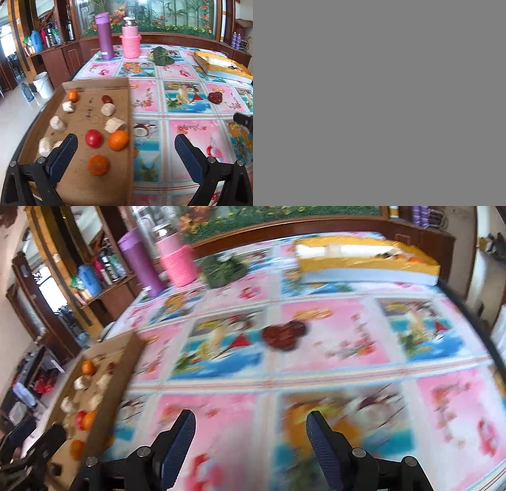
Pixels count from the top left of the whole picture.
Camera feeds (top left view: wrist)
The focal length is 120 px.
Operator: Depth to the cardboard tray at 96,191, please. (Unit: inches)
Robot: 5.4 in.
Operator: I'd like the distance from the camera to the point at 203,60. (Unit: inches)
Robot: 14.6 in.
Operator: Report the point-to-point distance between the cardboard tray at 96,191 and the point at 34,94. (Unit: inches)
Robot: 95.0 in.
